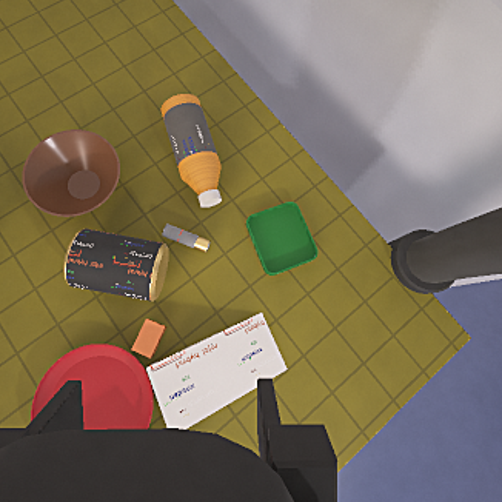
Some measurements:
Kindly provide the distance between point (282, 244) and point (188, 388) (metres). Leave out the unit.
0.224
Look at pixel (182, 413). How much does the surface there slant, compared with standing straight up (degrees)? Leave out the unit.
73
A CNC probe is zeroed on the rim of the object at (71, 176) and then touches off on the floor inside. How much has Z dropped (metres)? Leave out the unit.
0.045
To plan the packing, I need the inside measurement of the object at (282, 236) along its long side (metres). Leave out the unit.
0.086
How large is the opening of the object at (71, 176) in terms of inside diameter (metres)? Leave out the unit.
0.120
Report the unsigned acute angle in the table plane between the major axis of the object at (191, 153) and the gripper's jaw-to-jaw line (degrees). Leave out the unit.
73
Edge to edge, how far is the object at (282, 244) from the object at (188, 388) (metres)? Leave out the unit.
0.052
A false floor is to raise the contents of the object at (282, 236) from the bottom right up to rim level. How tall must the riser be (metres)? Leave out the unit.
0.009
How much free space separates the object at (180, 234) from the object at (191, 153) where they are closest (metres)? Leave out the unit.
0.039
